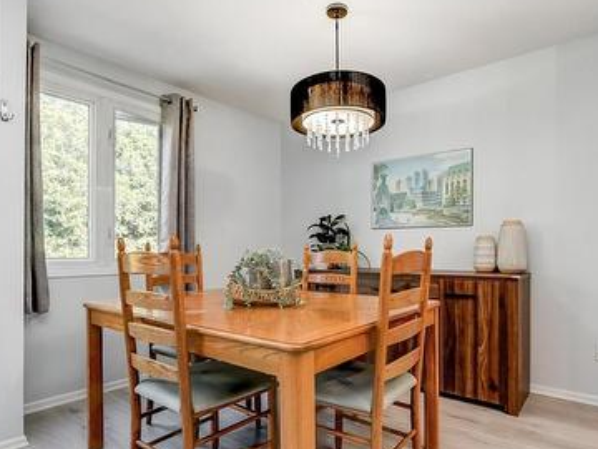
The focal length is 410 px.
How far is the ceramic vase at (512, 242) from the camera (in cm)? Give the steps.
Edge pixels: (512, 219), (512, 273)
Real size: about 38.3 cm
Apparent size = 273 - 219 = 54 px
Depth = focal length * real size / apparent size = 410 * 38.3 / 54 = 290.8 cm
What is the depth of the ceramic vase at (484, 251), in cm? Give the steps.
Edge pixels: (484, 234), (484, 272)
Real size: about 27.9 cm
Apparent size = 272 - 234 = 38 px
Depth = focal length * real size / apparent size = 410 * 27.9 / 38 = 301.0 cm
